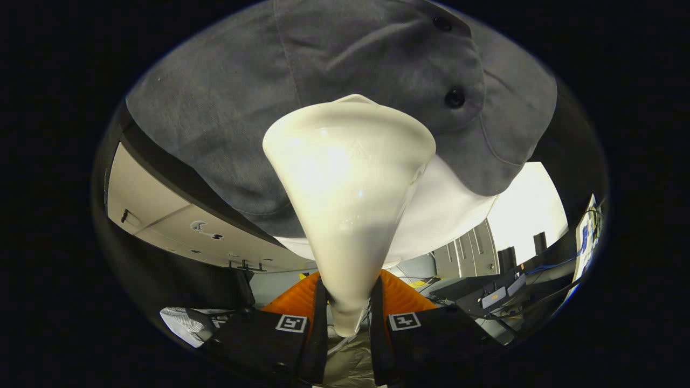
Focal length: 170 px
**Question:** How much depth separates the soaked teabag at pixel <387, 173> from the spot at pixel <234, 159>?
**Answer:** soaked teabag not found

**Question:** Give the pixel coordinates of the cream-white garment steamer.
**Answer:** <347, 205>

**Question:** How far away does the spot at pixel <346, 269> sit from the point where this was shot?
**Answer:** 9.5 centimetres

